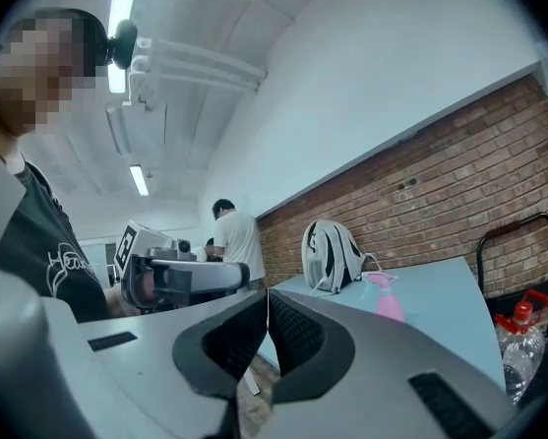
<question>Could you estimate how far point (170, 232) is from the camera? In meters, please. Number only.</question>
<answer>3.56</answer>
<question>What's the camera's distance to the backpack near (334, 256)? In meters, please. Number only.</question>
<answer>0.75</answer>
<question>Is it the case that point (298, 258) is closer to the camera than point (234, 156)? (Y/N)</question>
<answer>Y.</answer>
